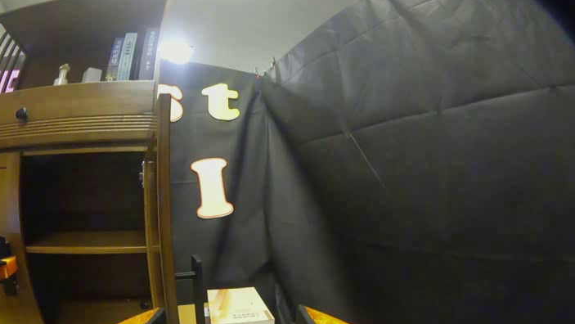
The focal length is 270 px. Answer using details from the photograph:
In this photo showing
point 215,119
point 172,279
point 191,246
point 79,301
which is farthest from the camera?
point 215,119

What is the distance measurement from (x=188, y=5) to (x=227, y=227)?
1.57 m

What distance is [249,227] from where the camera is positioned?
1247mm

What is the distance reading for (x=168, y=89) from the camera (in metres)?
1.25

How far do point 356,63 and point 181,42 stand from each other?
3.724 ft

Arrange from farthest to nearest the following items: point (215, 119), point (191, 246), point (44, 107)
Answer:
point (215, 119) > point (191, 246) > point (44, 107)

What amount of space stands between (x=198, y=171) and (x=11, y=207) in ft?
3.01

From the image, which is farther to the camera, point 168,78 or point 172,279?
point 168,78

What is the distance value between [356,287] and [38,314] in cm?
90.8

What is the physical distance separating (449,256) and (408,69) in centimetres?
54.6

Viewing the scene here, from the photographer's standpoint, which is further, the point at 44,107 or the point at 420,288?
the point at 420,288

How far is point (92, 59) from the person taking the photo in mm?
694

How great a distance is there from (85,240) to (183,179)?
2.411ft

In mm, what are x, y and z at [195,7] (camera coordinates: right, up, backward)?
(-504, 1159, -1346)

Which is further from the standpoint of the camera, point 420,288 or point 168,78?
point 168,78

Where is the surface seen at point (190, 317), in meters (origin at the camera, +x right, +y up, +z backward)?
(-0.312, -0.601, -0.699)

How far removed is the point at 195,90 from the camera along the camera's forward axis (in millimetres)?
1338

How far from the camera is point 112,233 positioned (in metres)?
0.53

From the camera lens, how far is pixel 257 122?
1.46m

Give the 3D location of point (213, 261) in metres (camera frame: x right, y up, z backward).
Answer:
(-0.344, -0.535, -1.123)

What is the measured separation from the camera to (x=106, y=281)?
0.60 meters

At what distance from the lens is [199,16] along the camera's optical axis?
138.1cm

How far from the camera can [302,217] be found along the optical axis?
41.29 inches
